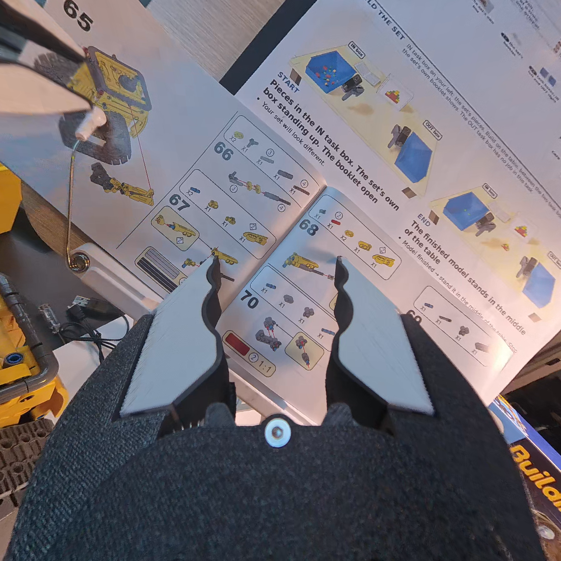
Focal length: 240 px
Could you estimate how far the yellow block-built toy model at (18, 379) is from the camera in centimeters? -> 12.4 cm
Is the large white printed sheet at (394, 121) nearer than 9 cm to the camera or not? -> no
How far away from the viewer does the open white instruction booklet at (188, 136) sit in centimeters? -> 14.2 cm
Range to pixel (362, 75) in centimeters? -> 15.6 cm
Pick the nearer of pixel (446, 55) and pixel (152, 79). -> pixel (152, 79)
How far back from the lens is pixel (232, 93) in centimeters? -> 14.9 cm
